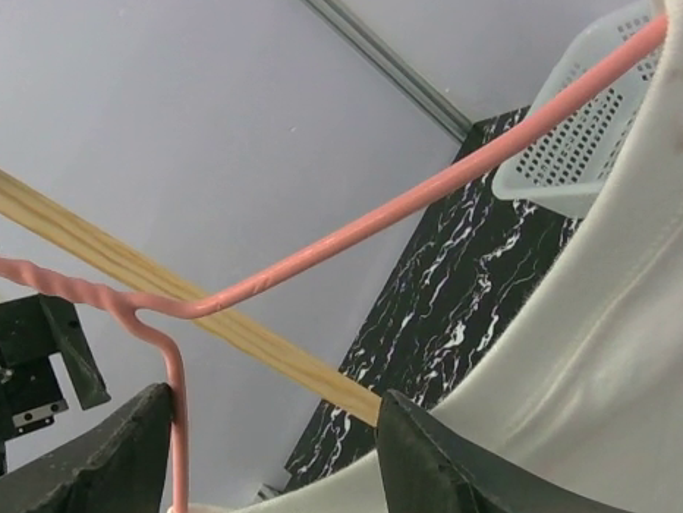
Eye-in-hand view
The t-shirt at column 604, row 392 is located 99 millimeters from the end effector's fingertips.
